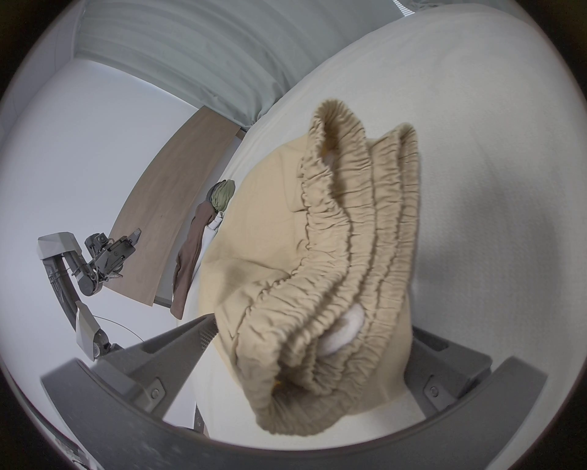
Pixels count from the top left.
nearer of point (167, 229) and point (187, 117):
point (167, 229)
depth of point (158, 152):
78.7 centimeters
sensor-to-point (180, 136) distance:
88.5 centimeters
range to point (188, 157):
91.5 centimeters
